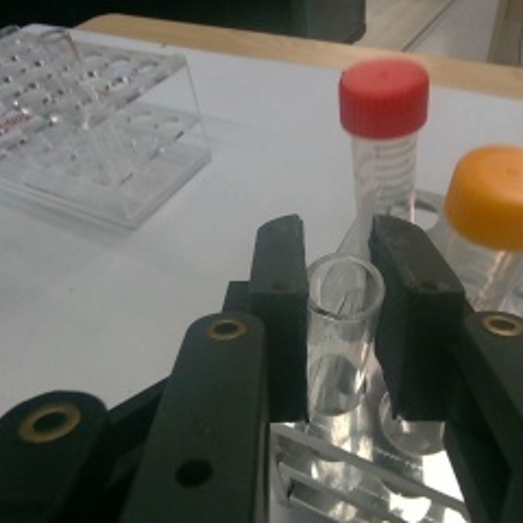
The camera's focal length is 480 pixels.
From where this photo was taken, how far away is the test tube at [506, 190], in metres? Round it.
0.09 metres
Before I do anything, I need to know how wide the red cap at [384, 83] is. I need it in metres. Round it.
0.02 metres
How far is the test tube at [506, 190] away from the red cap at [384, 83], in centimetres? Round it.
4 centimetres
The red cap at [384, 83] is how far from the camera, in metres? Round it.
0.11 metres
